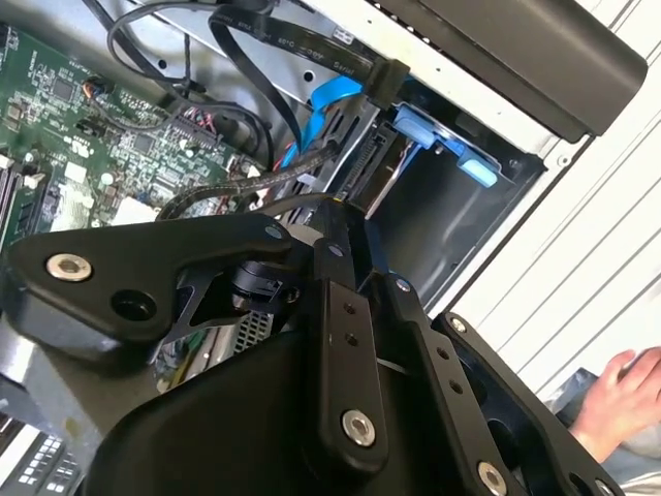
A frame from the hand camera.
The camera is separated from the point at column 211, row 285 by ten centimetres.
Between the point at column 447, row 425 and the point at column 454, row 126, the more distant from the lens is the point at column 454, row 126.
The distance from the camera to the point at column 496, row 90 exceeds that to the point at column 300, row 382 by six centimetres.
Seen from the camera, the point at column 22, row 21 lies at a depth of twenty-six centimetres.
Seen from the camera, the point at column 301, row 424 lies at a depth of seven centimetres.
